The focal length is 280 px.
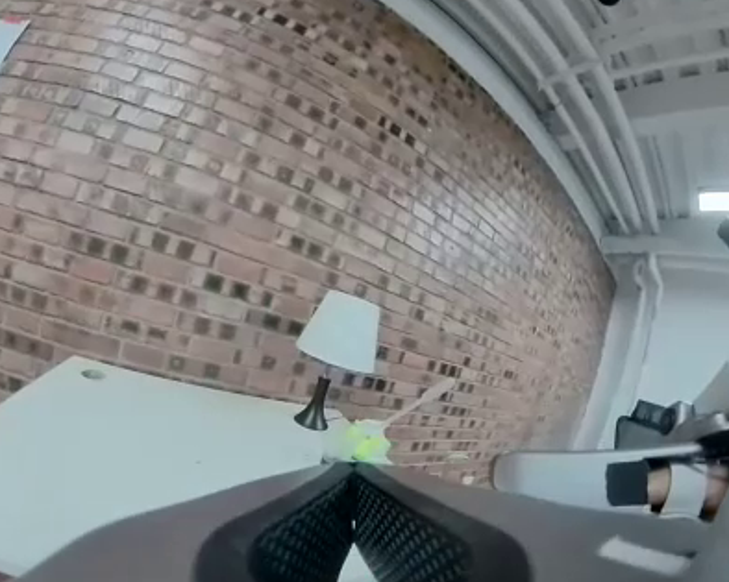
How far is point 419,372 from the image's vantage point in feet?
3.515

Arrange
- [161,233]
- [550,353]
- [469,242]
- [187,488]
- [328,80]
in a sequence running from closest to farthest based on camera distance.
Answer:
[187,488] < [161,233] < [328,80] < [469,242] < [550,353]

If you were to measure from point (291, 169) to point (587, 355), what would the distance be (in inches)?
111.83

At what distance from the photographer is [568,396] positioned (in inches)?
79.43

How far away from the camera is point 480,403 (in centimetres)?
130.7

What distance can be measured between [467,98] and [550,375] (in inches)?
71.51

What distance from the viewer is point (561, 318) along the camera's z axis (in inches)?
69.58

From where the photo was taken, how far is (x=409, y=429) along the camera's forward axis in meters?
1.065

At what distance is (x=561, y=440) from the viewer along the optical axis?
2.079m

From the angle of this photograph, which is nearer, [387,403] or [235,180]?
[235,180]

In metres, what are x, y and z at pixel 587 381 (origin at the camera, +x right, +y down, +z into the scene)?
(2.223, 0.833, 2.275)

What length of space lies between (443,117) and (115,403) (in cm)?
144.9

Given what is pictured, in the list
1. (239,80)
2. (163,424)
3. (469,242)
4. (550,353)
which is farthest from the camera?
(550,353)

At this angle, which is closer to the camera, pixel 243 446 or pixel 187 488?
pixel 187 488

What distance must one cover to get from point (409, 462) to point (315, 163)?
122.9cm

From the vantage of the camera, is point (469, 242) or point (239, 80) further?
point (469, 242)

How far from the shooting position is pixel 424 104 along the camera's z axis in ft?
3.448

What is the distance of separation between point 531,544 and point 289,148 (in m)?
0.922

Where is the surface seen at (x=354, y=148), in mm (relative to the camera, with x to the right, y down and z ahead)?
(-30, -477, 894)

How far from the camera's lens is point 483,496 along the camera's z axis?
0.223 ft

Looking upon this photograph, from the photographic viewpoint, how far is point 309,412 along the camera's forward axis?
678 mm

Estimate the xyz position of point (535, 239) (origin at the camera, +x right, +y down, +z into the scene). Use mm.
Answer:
(1000, -321, 1513)

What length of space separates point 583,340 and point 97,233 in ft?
10.070
